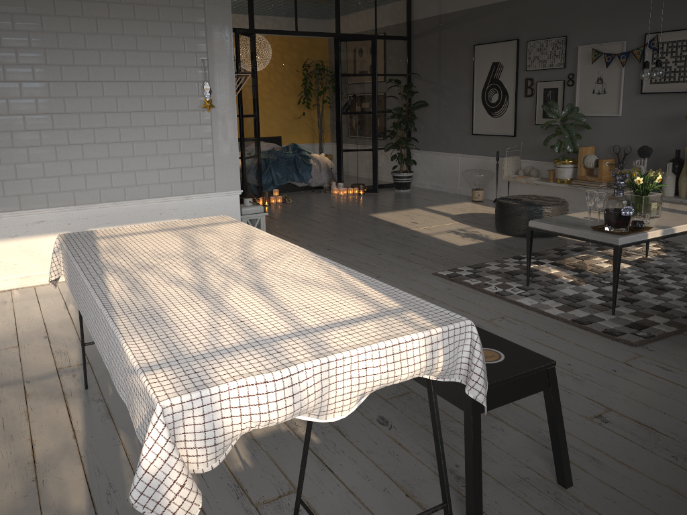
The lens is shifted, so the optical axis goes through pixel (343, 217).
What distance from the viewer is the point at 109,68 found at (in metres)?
4.67

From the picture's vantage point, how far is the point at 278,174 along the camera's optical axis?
29.7 ft

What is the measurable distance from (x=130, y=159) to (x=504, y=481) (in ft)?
12.6

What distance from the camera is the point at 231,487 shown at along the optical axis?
6.97 feet

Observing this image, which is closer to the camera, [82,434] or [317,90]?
[82,434]

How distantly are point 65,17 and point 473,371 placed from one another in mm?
4259

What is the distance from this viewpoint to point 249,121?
8017 mm

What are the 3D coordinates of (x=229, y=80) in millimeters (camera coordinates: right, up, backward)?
(-991, 1193, -5174)

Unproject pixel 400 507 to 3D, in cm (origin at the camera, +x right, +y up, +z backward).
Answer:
(19, -98, -200)

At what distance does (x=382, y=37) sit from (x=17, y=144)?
19.8 feet

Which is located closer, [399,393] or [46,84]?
[399,393]

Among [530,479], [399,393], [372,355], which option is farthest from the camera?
[399,393]

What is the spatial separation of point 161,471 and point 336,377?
41 centimetres

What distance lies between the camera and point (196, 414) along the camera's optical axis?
118 cm

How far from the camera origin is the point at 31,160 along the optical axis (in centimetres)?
449

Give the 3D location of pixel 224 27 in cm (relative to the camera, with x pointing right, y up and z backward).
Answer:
(-102, 163, -508)

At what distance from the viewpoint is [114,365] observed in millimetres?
1582

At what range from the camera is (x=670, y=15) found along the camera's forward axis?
232 inches

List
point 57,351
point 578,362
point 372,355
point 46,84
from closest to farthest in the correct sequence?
point 372,355 < point 578,362 < point 57,351 < point 46,84

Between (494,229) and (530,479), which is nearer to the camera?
(530,479)

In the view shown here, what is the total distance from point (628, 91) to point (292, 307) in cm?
589

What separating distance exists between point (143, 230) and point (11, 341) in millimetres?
1449

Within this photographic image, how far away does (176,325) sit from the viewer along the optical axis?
5.08 ft
